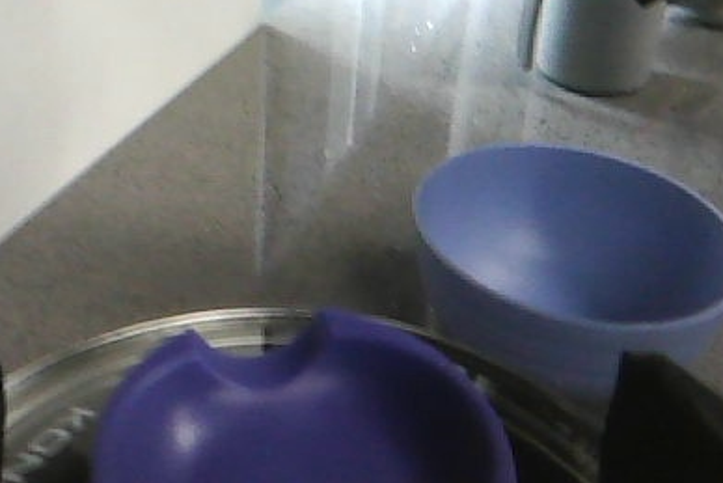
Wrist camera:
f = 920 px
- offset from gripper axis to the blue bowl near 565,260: right 5 inches, then down 6 inches
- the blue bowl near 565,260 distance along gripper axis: 13 inches
